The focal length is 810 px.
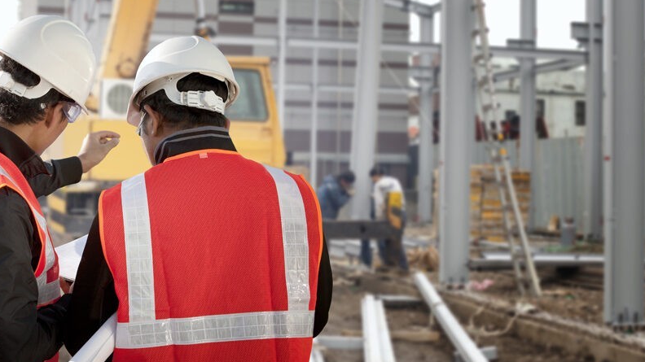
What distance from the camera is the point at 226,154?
1922 mm

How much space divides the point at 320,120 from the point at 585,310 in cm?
2049

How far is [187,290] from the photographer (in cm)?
178

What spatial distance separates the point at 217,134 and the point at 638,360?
5.30 metres

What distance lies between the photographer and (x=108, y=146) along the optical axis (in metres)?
2.68

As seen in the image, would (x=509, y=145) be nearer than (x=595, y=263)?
No

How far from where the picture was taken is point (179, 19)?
28.9 meters

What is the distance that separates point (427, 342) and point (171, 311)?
20.1 ft

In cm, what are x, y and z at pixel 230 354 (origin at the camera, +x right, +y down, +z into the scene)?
(-21, 39, 181)

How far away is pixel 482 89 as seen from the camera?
9781 mm

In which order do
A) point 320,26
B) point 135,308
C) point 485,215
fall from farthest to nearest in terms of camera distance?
point 320,26 > point 485,215 > point 135,308

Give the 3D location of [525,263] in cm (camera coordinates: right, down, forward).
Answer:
(239, 97, 953)

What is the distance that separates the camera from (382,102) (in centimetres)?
2991

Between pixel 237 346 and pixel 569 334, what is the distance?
585cm

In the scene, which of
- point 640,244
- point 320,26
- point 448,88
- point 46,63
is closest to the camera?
point 46,63

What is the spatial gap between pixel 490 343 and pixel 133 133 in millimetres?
4870

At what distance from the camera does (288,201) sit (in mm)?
1905

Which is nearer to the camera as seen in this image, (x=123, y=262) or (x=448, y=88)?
(x=123, y=262)

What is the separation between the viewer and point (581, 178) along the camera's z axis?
18414 mm

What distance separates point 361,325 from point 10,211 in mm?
6826

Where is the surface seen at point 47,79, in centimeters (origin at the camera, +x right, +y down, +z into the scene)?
(-71, -26, 207)

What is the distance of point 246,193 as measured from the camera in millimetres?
1858

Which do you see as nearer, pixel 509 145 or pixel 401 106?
pixel 509 145
